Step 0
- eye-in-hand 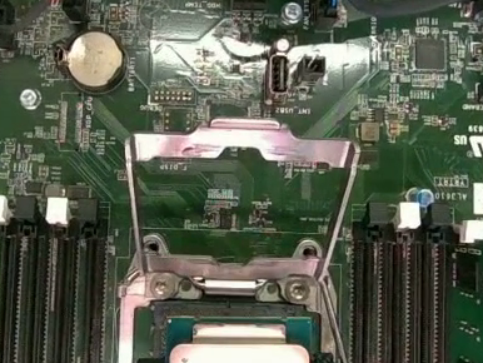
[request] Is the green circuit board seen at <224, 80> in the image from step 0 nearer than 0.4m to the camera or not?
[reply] yes
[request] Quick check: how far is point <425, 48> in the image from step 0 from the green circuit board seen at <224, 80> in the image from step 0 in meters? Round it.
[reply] 0.08
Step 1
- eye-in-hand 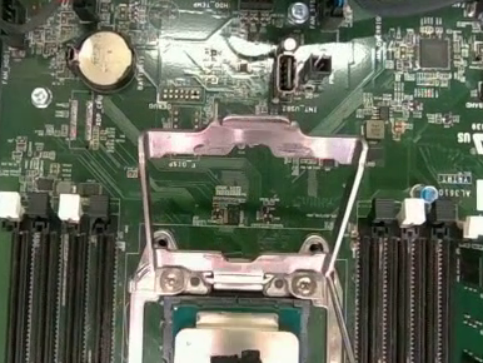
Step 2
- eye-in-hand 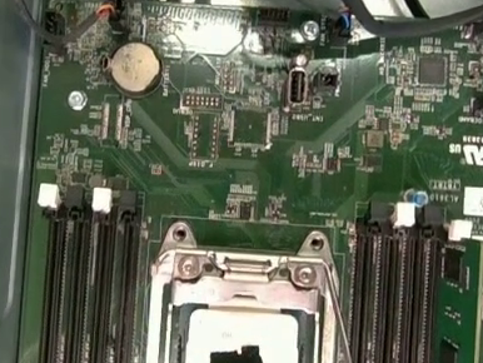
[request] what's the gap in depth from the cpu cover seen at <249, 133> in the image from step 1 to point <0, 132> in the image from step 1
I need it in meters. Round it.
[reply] 0.05
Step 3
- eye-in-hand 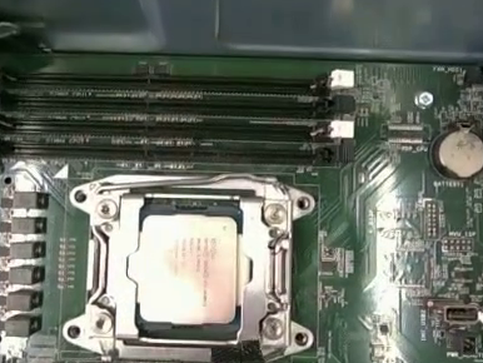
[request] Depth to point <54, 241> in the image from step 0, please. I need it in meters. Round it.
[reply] 0.17
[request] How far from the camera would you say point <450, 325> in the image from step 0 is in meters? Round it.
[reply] 0.17
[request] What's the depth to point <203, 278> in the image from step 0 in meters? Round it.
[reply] 0.17
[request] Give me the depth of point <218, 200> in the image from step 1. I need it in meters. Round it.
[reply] 0.18
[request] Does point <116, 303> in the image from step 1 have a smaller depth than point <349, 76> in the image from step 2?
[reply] yes
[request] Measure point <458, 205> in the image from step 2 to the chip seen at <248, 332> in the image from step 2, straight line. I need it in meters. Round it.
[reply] 0.10
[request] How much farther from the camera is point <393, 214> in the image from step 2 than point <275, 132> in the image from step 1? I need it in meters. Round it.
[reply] 0.06
